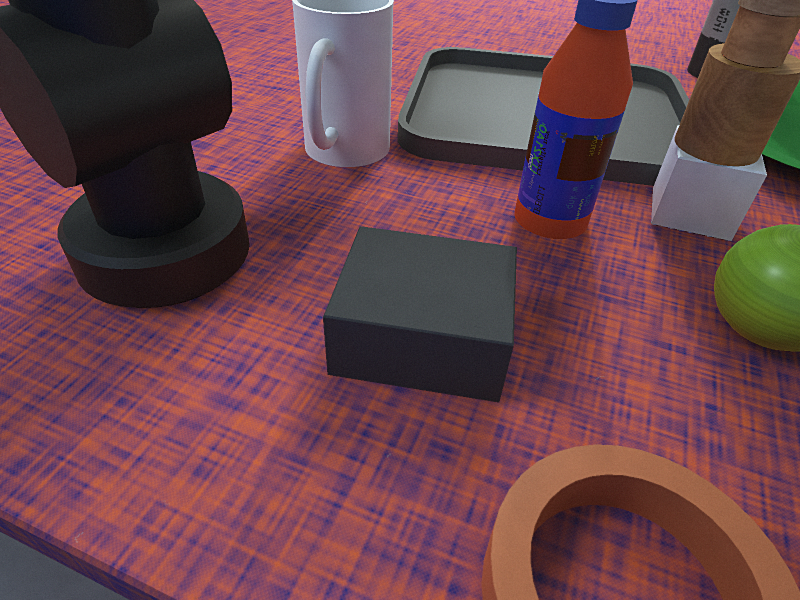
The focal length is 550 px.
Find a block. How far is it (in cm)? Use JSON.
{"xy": [704, 194], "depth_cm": 36.1}
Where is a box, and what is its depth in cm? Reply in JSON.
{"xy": [423, 313], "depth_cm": 25.2}
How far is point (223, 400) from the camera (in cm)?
26.3
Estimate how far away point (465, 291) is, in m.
0.264
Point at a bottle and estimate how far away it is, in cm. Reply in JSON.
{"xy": [576, 121], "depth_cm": 31.6}
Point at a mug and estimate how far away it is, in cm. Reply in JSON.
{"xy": [345, 78], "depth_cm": 38.5}
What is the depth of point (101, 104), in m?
0.235
